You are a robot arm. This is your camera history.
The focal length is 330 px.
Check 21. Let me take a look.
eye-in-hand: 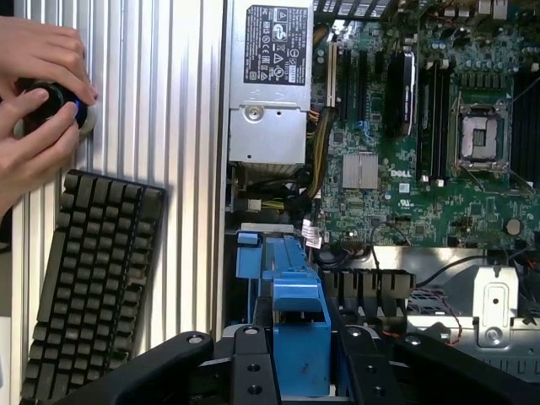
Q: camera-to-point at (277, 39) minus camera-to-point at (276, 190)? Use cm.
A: -10.7 cm
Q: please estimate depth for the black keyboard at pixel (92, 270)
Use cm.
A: 40.9 cm
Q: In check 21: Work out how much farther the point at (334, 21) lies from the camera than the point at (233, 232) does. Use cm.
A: 13.0 cm
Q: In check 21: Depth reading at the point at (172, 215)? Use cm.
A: 44.2 cm
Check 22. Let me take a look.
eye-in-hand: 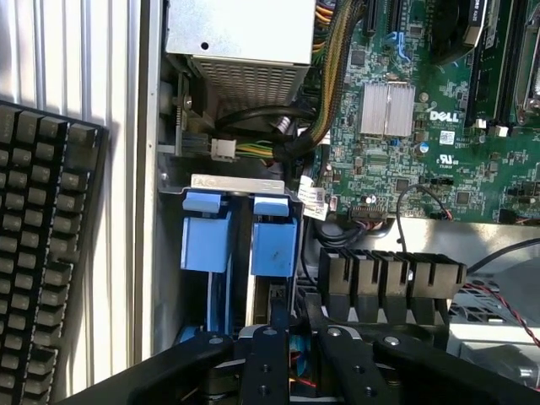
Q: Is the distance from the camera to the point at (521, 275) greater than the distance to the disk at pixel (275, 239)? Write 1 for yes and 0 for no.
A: 1
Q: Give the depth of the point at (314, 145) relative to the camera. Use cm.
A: 22.6 cm
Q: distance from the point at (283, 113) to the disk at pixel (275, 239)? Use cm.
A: 8.8 cm
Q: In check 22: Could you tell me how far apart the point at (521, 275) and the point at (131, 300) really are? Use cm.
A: 35.0 cm
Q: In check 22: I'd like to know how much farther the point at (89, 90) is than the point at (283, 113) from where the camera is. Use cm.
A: 9.5 cm
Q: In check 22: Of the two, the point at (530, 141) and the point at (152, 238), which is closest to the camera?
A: The point at (152, 238)
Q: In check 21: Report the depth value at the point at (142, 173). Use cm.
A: 44.1 cm
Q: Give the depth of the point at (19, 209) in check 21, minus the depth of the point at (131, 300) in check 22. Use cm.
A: 10.2 cm
